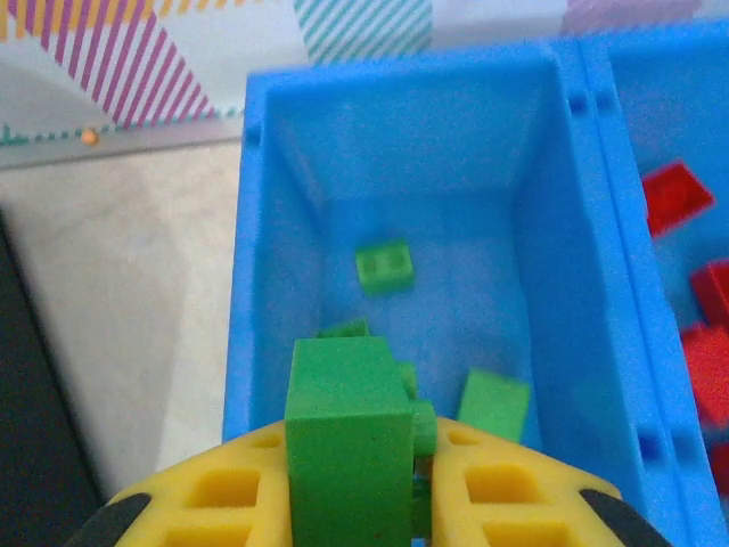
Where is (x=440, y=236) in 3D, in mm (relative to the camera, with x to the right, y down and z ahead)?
(53, -25, 290)

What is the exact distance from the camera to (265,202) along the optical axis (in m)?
0.201

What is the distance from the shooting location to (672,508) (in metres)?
0.139

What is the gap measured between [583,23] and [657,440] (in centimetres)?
27.8

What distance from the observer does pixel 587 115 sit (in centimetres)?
18.4

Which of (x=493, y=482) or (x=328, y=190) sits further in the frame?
(x=328, y=190)

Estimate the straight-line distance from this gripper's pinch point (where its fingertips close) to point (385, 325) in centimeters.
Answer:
18.7

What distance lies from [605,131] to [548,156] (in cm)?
3.5

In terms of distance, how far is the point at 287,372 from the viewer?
0.206 meters

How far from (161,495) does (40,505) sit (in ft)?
0.709

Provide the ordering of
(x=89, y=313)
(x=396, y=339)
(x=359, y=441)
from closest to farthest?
(x=359, y=441)
(x=396, y=339)
(x=89, y=313)

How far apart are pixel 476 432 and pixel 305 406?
1.37 inches

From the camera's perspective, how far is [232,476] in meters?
0.069

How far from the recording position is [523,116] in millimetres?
224

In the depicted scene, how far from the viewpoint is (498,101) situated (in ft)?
0.705

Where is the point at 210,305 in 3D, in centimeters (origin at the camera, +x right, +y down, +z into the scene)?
(-10.0, 2.1, 30.2)

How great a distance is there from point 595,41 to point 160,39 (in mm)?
265

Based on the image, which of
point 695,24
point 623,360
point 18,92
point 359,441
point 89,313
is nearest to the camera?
point 359,441

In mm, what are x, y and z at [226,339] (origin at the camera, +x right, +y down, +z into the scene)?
(-87, 42, 294)

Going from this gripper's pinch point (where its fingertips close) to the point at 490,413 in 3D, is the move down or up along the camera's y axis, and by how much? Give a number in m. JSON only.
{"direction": "down", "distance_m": 0.035}

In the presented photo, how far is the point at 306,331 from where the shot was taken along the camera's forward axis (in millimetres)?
246

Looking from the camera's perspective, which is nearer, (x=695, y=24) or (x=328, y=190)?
(x=695, y=24)

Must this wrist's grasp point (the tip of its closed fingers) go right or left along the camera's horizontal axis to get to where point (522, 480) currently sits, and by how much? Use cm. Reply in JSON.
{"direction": "right", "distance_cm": 2.4}

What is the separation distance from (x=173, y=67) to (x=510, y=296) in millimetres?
283

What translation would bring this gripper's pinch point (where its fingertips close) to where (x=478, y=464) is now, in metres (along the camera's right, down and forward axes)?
(0.018, -0.005, -0.023)

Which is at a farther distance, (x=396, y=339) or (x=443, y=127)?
(x=396, y=339)

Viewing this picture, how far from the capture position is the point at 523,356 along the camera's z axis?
262 mm
